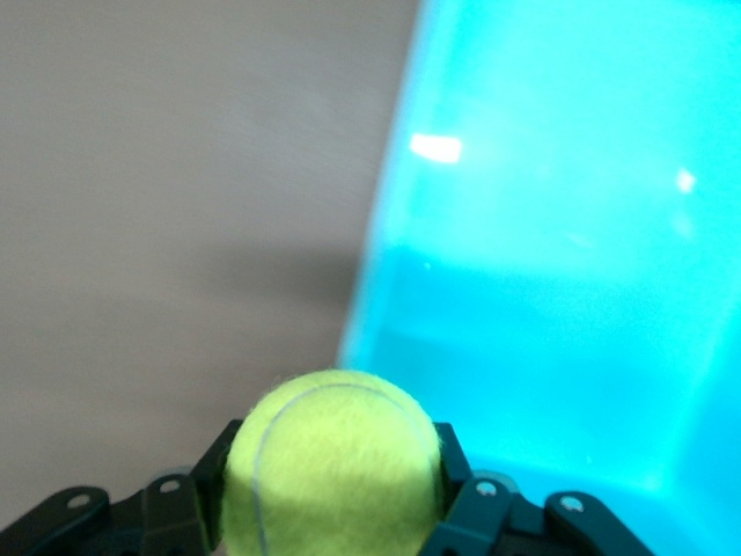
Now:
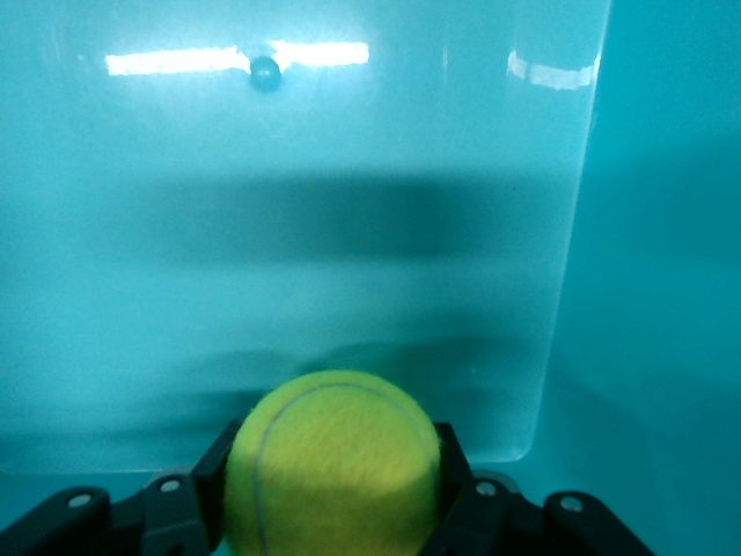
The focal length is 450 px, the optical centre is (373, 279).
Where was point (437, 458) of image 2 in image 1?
on the gripper
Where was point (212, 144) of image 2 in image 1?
[526, 299]
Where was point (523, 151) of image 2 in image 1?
[689, 331]
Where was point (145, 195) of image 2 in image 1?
[483, 318]
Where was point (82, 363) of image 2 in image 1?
hidden
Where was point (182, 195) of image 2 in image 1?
[502, 321]
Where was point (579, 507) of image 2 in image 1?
on the gripper
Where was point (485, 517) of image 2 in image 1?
on the gripper
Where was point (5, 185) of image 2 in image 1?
[414, 301]
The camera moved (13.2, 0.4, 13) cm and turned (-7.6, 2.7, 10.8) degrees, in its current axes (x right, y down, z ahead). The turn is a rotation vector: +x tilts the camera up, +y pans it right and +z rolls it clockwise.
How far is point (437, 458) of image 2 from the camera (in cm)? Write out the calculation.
In image 1: it moves with the camera, so can't triangulate
Estimated depth ≈ 13.2 cm
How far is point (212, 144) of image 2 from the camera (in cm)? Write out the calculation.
In image 1: (526, 299)
Lens distortion: small
Corrected for the turn = (526, 299) rotated by (7.6, -2.7, -10.8) degrees = (499, 213)
Parallax in x = 499 - 212 = 287 px
Pixels from centre = 499 - 373 = 126 px
Depth = (focal length × move right - pixels from centre × move ahead) / parallax = (450 × 13.2 - 126 × 13) / 287 = (5940 - 1638) / 287 = 4302 / 287 = 15.0 cm
